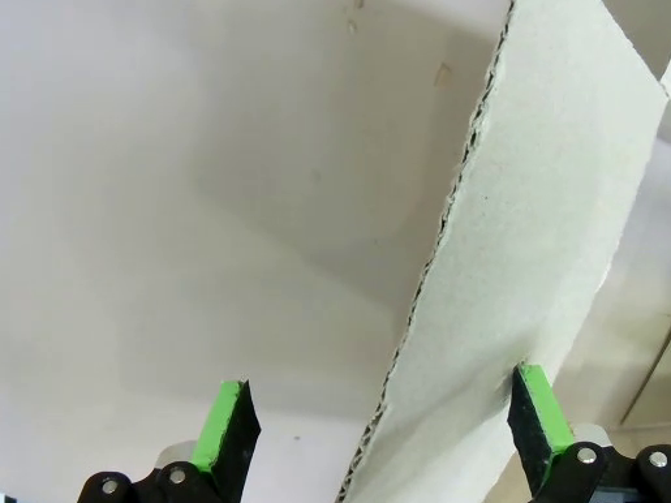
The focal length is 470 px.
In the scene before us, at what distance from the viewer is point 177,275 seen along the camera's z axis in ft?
0.83

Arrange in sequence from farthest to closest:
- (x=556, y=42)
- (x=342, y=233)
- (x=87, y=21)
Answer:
(x=342, y=233) > (x=87, y=21) > (x=556, y=42)

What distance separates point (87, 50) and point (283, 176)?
0.12 meters

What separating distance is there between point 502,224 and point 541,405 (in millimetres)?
49

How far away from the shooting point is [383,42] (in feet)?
0.73

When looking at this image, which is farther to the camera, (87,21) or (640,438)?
(640,438)

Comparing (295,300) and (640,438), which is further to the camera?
(640,438)

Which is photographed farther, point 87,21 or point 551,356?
point 87,21

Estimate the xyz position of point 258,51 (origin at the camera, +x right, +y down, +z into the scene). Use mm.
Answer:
(-38, -97, 215)

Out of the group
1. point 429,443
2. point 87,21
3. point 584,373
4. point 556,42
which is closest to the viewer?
point 556,42

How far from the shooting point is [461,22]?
222 millimetres

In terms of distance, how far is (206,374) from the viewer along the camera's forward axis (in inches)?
10.99

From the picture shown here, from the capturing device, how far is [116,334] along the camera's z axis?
0.854 feet

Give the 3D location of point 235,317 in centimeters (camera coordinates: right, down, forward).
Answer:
(-5.8, 3.8, 26.7)

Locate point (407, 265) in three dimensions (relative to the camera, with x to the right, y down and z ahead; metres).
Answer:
(0.041, 0.008, 0.270)

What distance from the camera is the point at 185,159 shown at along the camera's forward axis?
0.752 feet

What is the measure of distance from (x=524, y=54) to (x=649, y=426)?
0.46 meters

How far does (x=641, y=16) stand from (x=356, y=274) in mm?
250

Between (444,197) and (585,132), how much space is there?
5.97 inches

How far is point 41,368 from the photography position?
0.26 meters

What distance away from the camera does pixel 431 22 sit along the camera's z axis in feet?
0.72

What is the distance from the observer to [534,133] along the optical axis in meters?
0.10

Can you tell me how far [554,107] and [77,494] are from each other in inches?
15.96
